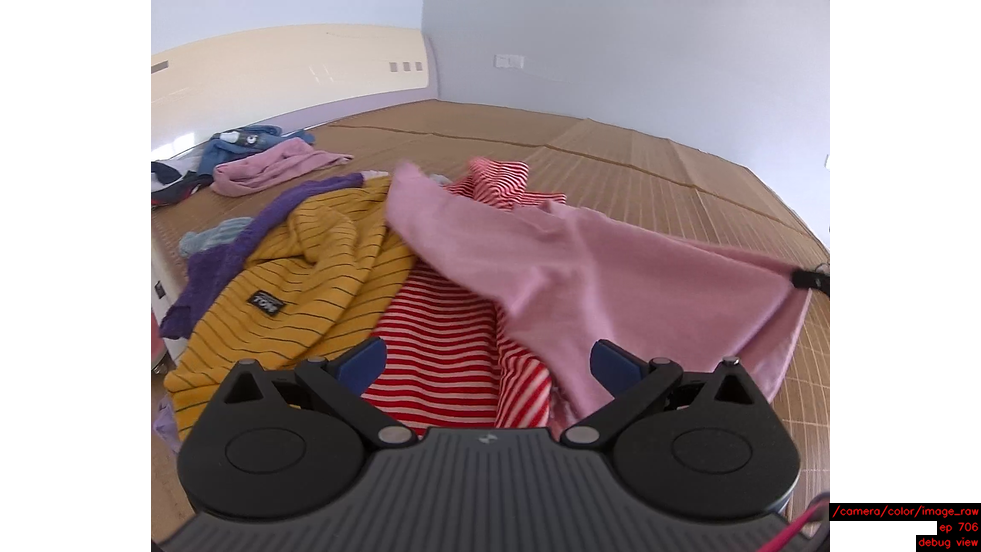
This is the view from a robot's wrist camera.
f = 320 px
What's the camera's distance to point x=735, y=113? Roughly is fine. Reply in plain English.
Looks like 1192 mm.
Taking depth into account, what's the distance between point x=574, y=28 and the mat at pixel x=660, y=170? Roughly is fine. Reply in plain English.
1151 mm or so.
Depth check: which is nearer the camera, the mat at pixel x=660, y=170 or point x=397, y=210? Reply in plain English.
Point x=397, y=210 is in front.
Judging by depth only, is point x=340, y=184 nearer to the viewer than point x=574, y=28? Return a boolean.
True
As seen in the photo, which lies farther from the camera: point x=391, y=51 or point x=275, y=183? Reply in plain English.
Point x=391, y=51 is more distant.
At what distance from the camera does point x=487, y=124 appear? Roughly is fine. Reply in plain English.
It's roughly 1173 mm from the lens.
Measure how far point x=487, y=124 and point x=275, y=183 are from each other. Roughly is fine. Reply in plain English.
My estimate is 837 mm.
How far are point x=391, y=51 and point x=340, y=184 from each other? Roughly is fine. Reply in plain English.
About 1489 mm, straight-line.
